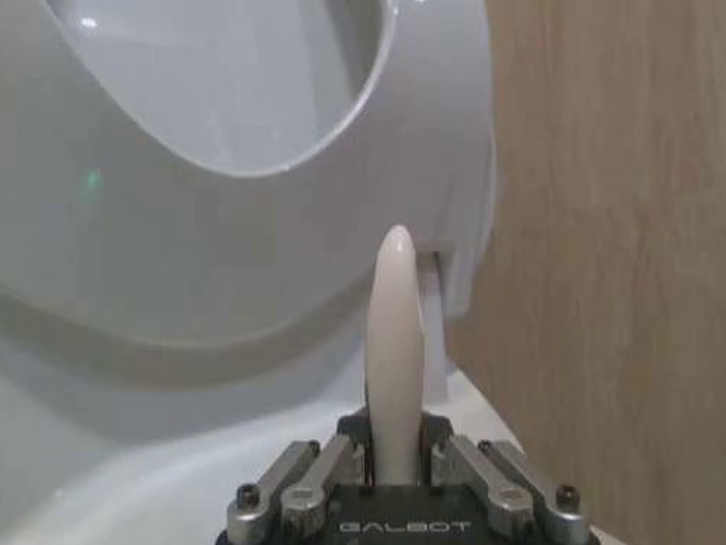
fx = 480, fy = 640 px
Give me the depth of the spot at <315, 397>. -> 13.3 inches
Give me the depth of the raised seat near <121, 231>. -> 9.0 inches
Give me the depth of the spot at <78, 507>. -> 9.8 inches
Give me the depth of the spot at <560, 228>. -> 26.6 inches
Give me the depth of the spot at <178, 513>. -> 10.3 inches
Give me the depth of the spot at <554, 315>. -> 27.3 inches
